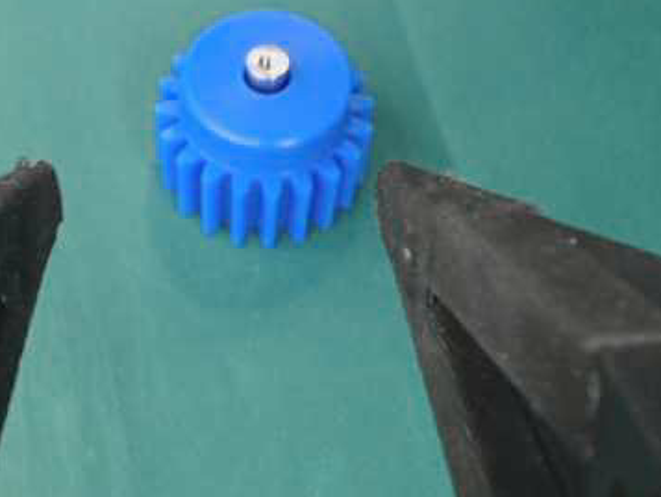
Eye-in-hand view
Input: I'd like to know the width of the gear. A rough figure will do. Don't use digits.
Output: six centimetres
